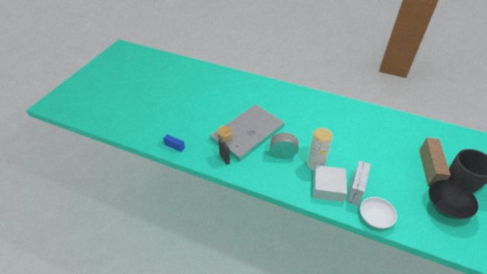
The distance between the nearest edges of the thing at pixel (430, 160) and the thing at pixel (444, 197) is 1.0 centimeters.
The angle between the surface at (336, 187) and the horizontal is 1 deg.
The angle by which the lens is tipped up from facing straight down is 44 deg.
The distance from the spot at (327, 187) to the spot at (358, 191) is 8.0 centimeters.
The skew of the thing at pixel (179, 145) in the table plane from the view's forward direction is 62 deg.
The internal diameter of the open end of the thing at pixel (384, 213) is 8.7 centimeters.
